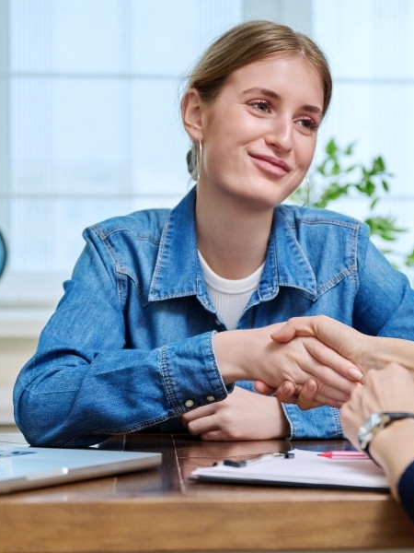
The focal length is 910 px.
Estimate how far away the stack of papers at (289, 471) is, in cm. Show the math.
Endpoints: (191, 472), (387, 481)
Real size ~ 17.8 cm
Size in the image = sqrt((387 - 191)**2 + (481 - 472)**2) = 196 px
Depth = focal length * real size / size in the image = 910 * 17.8 / 196 = 82.6 cm
